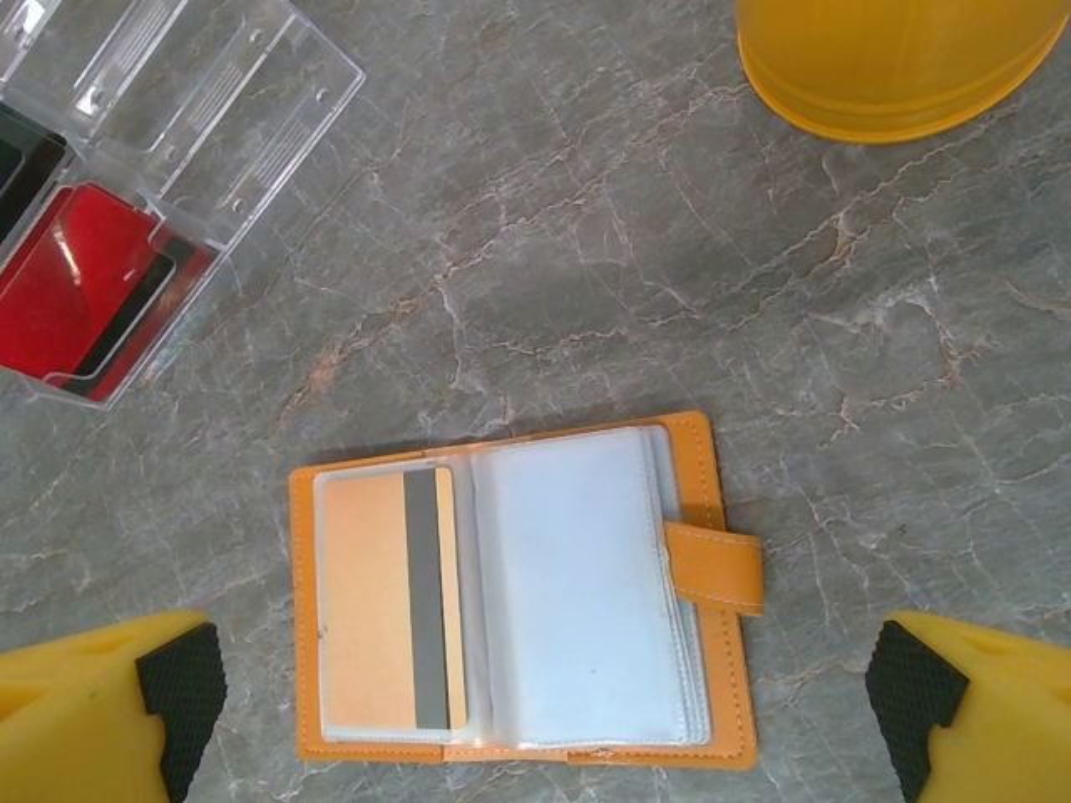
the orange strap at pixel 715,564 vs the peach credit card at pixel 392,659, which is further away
The peach credit card.
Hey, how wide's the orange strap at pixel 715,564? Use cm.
2.5 centimeters.
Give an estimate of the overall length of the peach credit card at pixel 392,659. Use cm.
8.7 centimeters.
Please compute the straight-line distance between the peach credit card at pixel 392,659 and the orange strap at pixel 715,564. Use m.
0.116 meters.
